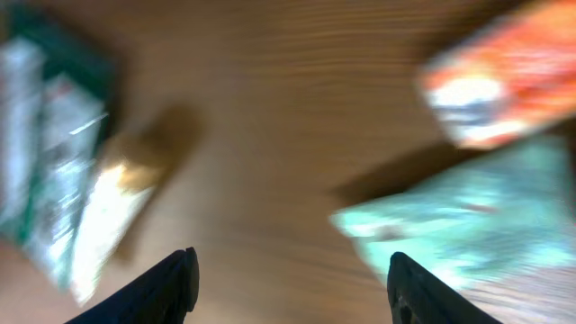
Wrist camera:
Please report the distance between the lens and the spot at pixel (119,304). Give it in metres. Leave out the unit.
0.061
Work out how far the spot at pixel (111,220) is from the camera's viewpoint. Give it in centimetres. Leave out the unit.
25.6
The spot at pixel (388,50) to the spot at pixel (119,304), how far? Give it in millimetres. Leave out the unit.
190
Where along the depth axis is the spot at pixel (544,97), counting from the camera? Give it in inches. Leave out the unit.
6.1
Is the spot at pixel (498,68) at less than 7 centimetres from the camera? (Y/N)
N
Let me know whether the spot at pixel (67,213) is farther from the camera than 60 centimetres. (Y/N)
N
